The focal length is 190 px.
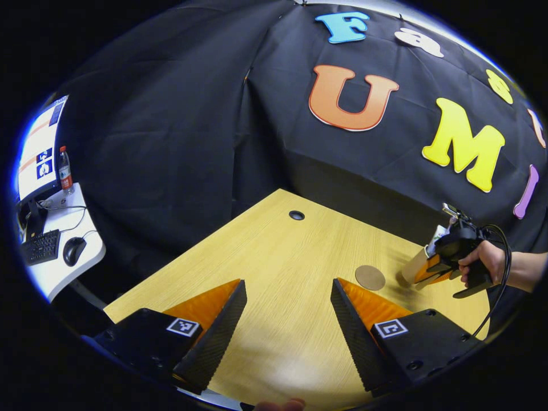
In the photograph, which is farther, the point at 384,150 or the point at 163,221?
the point at 163,221

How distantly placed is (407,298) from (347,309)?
397mm

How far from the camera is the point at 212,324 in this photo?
7.9 centimetres

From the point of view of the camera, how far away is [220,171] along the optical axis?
646mm

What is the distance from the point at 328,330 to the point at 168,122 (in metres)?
0.746

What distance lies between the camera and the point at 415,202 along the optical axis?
0.470m

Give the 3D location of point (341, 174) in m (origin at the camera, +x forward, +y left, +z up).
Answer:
(0.560, -0.222, 0.118)

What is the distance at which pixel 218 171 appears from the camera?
643mm

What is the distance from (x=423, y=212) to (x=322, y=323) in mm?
528

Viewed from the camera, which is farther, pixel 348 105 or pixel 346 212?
pixel 346 212

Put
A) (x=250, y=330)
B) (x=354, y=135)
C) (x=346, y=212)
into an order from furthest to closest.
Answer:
(x=346, y=212), (x=354, y=135), (x=250, y=330)

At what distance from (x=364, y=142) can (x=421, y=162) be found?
8.18 inches

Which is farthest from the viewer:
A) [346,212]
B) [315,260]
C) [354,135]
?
[346,212]

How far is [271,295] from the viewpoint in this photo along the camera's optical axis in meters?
0.293

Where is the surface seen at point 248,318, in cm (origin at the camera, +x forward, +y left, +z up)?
(24.2, 5.0, -21.1)

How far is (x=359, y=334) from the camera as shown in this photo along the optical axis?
0.216 ft

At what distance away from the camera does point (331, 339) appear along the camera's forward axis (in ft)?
0.711

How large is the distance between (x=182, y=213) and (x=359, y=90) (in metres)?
0.809

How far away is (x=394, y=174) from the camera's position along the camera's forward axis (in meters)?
0.480

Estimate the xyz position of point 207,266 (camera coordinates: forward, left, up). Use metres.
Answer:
(0.318, 0.133, -0.134)

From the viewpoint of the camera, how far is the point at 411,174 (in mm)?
449

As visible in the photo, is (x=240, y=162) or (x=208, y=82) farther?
(x=240, y=162)

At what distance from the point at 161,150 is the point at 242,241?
43.7 centimetres
